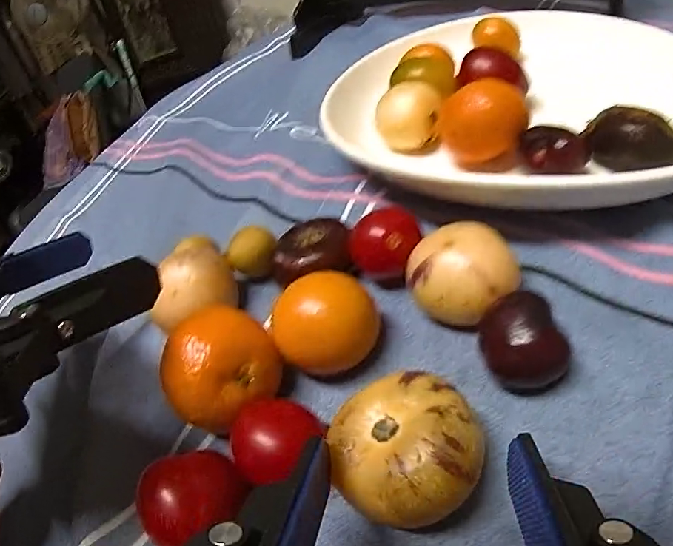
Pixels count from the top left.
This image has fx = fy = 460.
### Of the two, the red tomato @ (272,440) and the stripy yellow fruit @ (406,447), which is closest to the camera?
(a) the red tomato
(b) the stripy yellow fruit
b

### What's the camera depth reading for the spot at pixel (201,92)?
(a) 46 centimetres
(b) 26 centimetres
a

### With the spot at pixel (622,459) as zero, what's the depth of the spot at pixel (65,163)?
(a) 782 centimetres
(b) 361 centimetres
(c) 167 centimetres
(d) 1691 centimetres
c

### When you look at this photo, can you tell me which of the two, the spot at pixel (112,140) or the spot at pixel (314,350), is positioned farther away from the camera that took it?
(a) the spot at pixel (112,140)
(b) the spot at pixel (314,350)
a

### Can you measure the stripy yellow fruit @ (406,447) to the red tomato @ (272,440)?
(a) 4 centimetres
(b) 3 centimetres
a

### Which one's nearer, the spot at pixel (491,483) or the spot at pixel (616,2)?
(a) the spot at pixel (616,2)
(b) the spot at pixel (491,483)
b

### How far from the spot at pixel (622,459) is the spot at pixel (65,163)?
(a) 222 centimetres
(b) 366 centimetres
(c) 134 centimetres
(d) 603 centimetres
a

